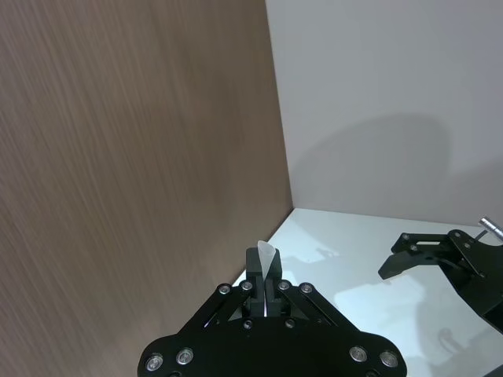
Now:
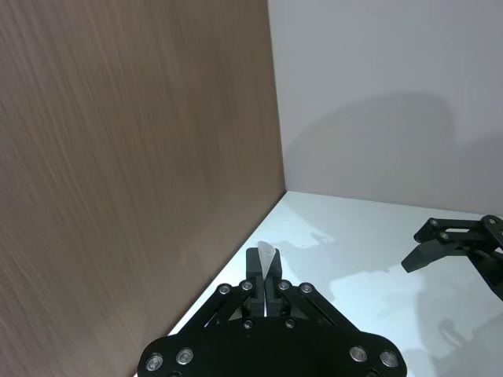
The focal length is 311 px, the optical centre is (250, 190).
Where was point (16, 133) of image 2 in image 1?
[57, 165]
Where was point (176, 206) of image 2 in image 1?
[190, 225]
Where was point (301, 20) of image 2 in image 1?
[302, 51]
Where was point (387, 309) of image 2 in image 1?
[388, 319]
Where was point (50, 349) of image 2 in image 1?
[81, 354]
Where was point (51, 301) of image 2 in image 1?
[82, 310]
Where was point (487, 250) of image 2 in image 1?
[454, 260]
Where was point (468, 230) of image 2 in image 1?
[438, 243]
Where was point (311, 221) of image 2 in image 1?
[317, 237]
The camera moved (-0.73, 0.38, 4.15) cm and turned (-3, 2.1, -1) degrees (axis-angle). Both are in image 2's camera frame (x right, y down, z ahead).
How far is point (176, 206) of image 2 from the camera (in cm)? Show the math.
Same point in image 1: (190, 225)
Lens distortion: small
Corrected for the turn = (190, 225) rotated by (3, -2.1, 1) degrees = (178, 208)
Parallax in x = 178 - 176 = 2 px, too small to triangulate
Estimated depth ≈ 44.6 cm
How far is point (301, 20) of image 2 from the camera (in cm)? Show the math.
Same point in image 1: (302, 51)
Lens distortion: small
Corrected for the turn = (302, 51) rotated by (3, -2.1, 1) degrees = (294, 33)
Parallax in y = 33 - 20 = 13 px
Pixels from centre = 33 - 190 = -157 px
Depth = (focal length · move down - pixels from centre · move ahead) / parallax = (311 · 0.38 - (-157) · 4.15) / 13 = (118.18 - (-651.55)) / 13 = 769.73 / 13 = 59.2 cm
